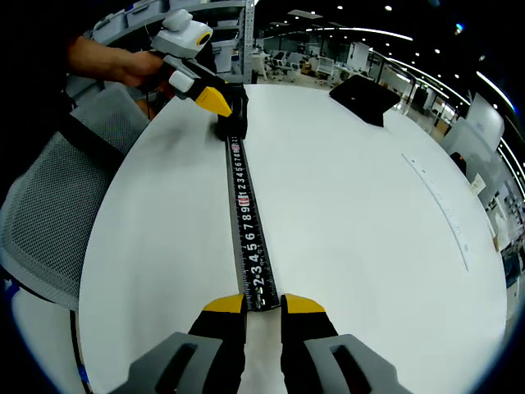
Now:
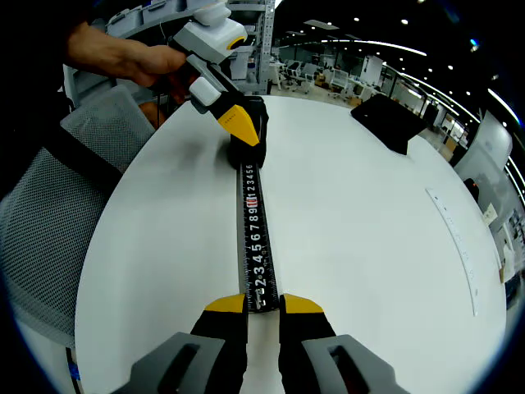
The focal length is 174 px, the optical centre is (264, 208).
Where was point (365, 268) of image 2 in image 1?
[338, 210]
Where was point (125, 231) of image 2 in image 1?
[130, 198]
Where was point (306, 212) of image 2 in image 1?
[282, 168]
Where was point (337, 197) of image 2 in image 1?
[310, 157]
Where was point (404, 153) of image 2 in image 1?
[381, 126]
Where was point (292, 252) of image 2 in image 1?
[270, 197]
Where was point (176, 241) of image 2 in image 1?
[175, 197]
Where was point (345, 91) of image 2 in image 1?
[332, 78]
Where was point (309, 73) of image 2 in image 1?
[295, 62]
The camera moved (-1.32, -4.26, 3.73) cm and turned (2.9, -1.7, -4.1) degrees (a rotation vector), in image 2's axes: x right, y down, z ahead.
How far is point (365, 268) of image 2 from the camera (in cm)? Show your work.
Match in image 1: (338, 210)
Lens distortion: too large to triangulate
Depth by eye ≈ 14.9 cm
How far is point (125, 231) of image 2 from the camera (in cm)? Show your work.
Match in image 1: (130, 198)
Lens distortion: too large to triangulate
Depth by eye ≈ 15.0 cm
